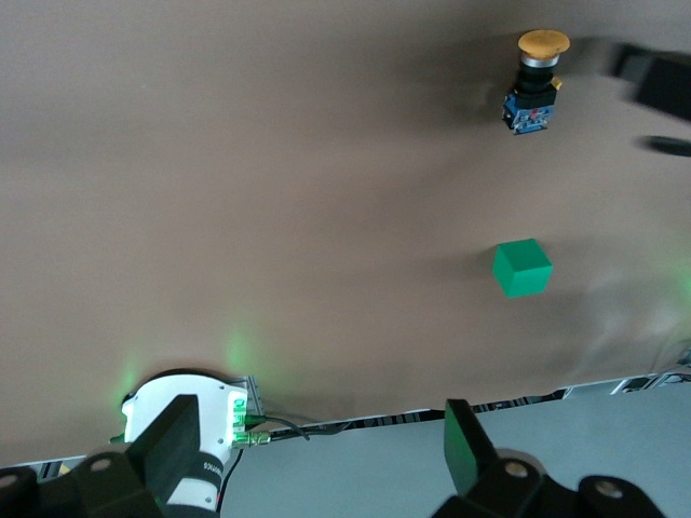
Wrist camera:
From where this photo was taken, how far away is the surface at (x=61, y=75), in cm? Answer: 31.5 cm
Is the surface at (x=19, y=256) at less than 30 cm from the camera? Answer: no
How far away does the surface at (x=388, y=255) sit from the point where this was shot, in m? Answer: 0.511 m
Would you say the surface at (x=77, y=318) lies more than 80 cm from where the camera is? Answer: no
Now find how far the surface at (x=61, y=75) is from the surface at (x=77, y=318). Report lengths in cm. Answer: 30.2 cm
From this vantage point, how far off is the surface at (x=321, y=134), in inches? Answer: 15.1 in
